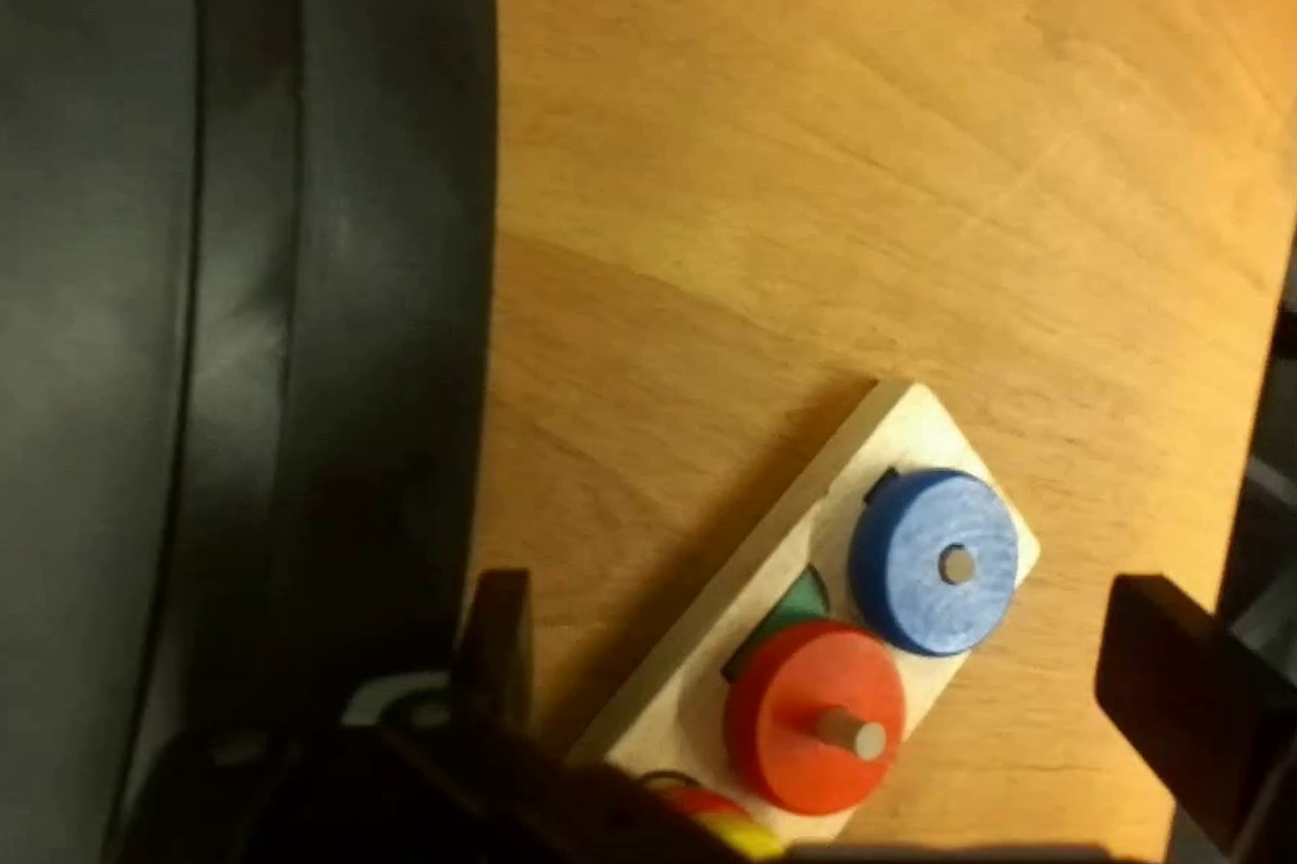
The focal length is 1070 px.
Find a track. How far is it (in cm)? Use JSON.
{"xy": [369, 227], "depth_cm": 13.3}
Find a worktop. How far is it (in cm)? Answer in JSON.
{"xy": [850, 155], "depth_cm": 22.0}
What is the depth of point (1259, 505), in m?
1.645
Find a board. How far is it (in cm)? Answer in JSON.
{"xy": [916, 433], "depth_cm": 21.6}
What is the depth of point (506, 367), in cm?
19.1
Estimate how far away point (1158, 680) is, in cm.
14.5
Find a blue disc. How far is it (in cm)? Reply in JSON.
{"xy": [908, 562], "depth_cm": 20.4}
